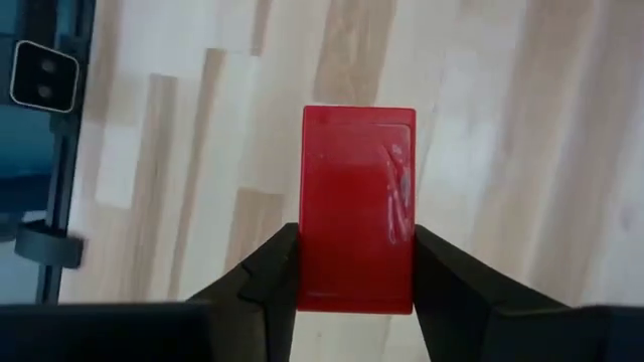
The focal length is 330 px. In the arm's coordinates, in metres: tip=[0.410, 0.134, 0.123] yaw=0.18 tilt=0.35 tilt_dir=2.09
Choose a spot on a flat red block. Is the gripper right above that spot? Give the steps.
Flat red block: at (359, 191)
Spot straight below the gripper: (354, 237)
Error right in the image ≈ 0.002 m
Error up in the image ≈ 0.016 m
Image right, in the arm's axes = (cos(yaw), sin(yaw)) = (cos(0.18), sin(0.18)) = (0.984, 0.179)
Image up, in the arm's axes = (-sin(yaw), cos(yaw)) = (-0.179, 0.984)
Move = error right · image right + error up · image up = 0.002 · (0.984, 0.179) + 0.016 · (-0.179, 0.984) = (-0.001, 0.016) m
Goal = tip + move = (0.410, 0.134) + (-0.001, 0.016) = (0.409, 0.150) m
Distance to move = √((-0.001)² + 0.016²) = 0.016 m
Lined up (within 0.02 m)? 0.016 < 0.02, so yes
